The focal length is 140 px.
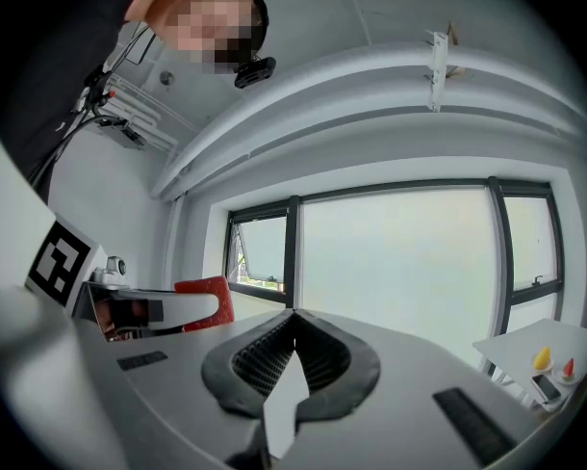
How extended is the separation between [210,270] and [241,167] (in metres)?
1.082

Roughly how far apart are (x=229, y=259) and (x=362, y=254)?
137.7 centimetres

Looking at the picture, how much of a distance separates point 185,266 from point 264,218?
1234mm

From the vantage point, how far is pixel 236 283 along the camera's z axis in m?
1.449

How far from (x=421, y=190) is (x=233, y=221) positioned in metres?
1.810

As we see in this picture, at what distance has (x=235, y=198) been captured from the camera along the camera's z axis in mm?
1296

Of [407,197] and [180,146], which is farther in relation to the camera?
[180,146]

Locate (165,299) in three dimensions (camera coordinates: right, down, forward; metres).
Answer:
(-0.108, 0.053, 0.093)

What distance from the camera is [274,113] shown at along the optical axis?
2.320 ft

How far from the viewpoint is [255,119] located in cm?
77.1

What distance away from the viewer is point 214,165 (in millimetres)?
1046

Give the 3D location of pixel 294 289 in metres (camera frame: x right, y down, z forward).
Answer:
(0.011, 0.429, 1.105)

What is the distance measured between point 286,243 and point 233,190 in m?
0.708

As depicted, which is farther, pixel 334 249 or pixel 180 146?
pixel 180 146

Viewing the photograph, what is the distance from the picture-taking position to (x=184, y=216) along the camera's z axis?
68.64 inches

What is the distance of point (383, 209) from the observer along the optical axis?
960mm

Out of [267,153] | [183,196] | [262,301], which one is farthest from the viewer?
[183,196]

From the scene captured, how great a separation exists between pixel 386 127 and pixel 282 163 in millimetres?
750

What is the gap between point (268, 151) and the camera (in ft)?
3.292

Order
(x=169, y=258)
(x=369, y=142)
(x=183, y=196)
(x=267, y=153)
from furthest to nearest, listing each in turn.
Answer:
(x=183, y=196)
(x=169, y=258)
(x=267, y=153)
(x=369, y=142)

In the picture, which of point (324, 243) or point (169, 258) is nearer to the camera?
point (324, 243)

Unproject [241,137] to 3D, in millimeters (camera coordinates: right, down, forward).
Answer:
(-348, -649, 833)

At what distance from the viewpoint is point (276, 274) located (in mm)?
1531
